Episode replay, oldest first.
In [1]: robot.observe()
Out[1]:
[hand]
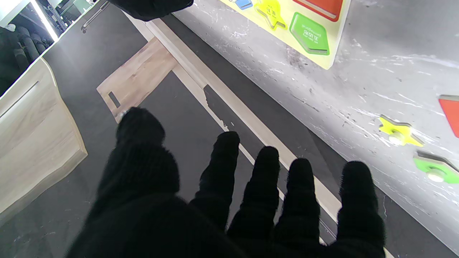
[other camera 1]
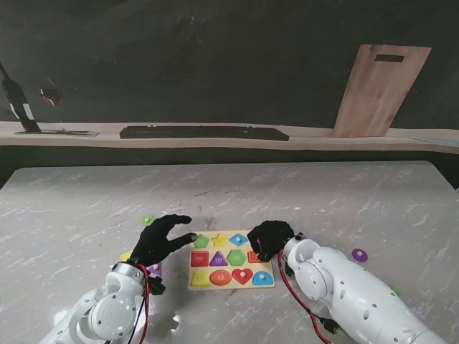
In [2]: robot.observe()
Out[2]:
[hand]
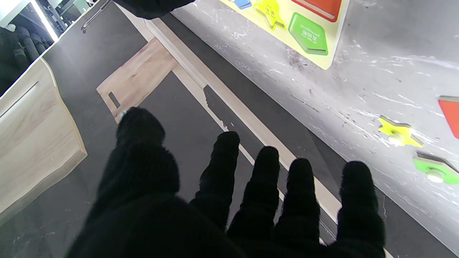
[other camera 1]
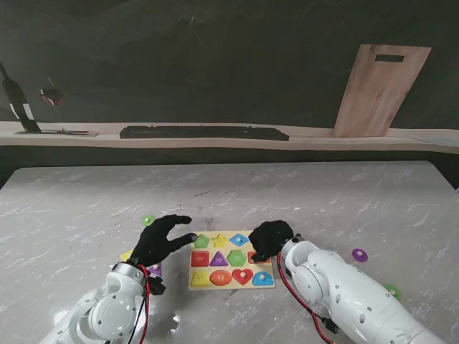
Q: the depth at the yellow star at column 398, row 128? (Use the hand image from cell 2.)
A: roughly 18.7 cm
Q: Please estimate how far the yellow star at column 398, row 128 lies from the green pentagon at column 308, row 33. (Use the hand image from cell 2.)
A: roughly 12.6 cm
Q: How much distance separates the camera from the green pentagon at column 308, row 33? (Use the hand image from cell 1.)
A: roughly 18.2 cm
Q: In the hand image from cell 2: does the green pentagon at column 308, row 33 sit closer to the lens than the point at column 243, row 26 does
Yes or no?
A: yes
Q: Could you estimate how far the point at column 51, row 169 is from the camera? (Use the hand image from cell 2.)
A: roughly 58.5 cm
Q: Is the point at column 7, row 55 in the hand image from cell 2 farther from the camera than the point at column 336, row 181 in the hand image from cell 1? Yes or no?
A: yes
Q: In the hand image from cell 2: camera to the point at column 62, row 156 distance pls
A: roughly 59.0 cm
